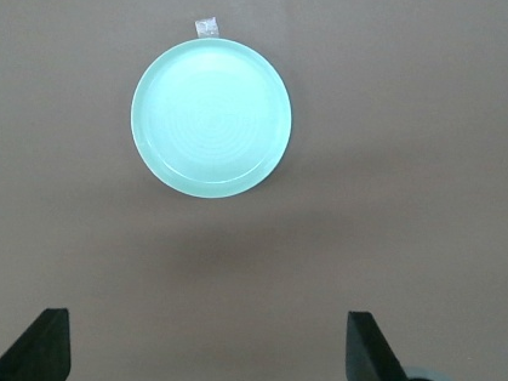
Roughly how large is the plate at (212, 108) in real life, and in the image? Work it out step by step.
Real size ≈ 18.7 cm
Opposite edges: (131, 117), (291, 117)
Apparent size = 291 − 131 = 160 px
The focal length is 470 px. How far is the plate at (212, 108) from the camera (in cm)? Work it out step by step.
Depth = focal length × real size / apparent size = 470 × 18.7 / 160 = 54.9 cm
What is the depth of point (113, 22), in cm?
54.4
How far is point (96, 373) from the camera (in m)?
0.599
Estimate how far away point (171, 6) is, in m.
0.541
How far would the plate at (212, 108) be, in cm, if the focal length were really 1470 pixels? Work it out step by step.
Depth = focal length × real size / apparent size = 1470 × 18.7 / 160 = 171.8 cm
